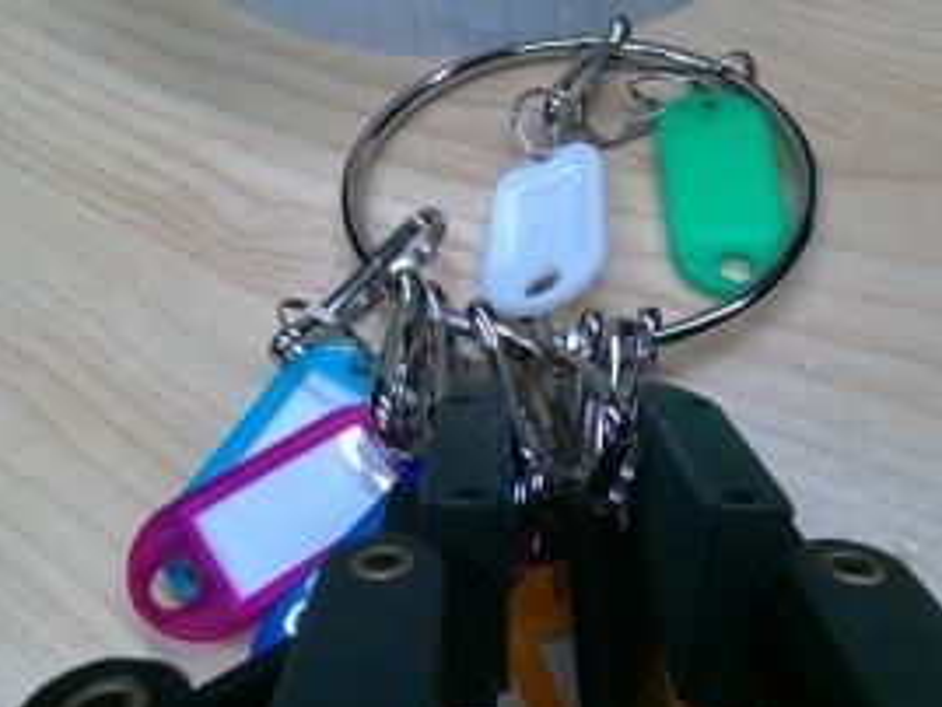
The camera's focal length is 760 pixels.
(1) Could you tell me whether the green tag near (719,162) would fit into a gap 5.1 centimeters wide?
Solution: Yes.
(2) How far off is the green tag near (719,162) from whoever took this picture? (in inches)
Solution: Roughly 5.7 inches.
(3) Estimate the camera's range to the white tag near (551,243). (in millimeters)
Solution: Roughly 135 millimeters.
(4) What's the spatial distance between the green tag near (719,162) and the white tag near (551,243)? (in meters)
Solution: Roughly 0.038 meters.
